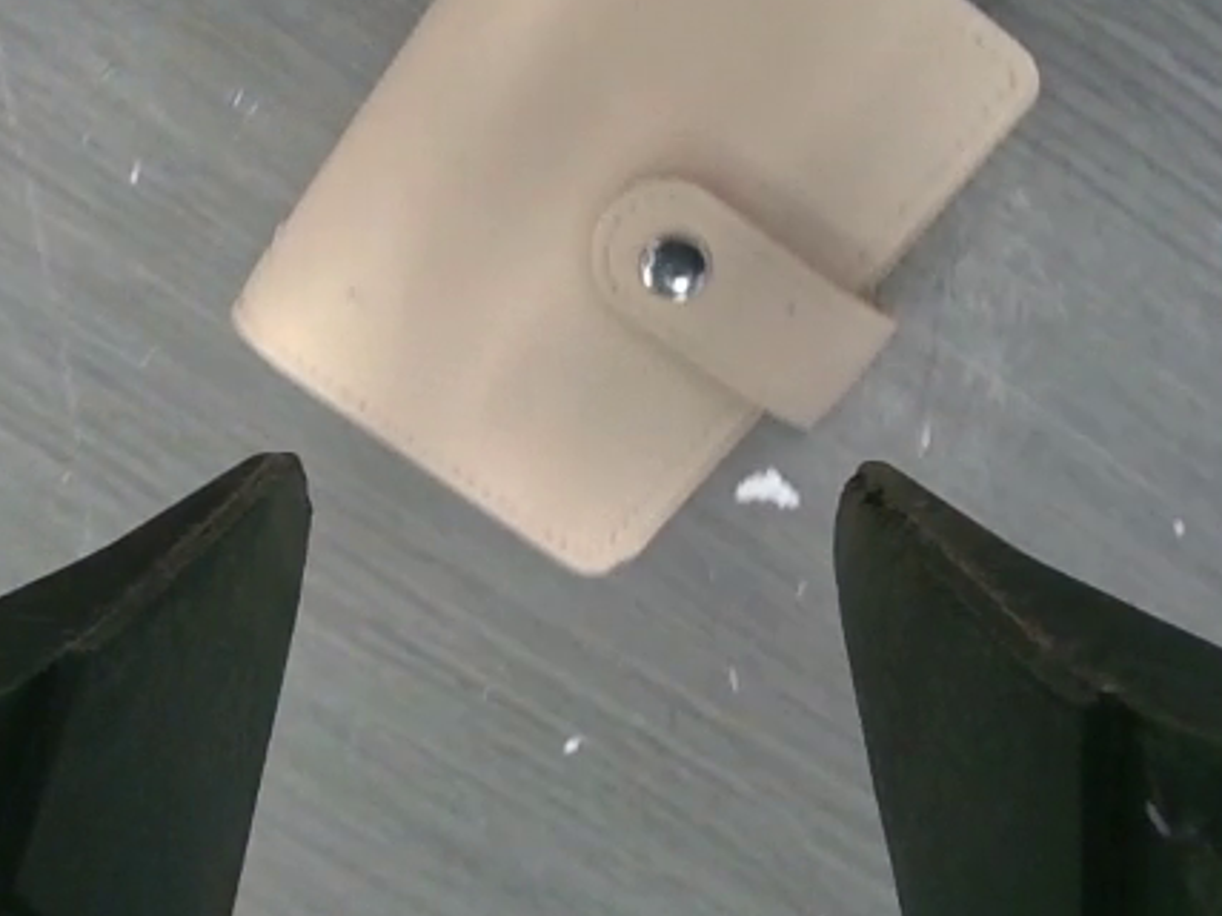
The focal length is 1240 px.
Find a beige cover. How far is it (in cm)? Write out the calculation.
Location: (688, 64)
Edge pixels: (419, 27), (883, 342)
Span in the image = √((883 − 419)² + (342 − 27)²) = 561 px
True span ≈ 8.1 cm
Distance from the camera = focal length × true span / span in the image = 1240 × 8.1 / 561 = 17.9 cm
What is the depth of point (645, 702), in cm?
22.4
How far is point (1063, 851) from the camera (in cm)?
7.8
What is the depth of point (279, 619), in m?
0.136
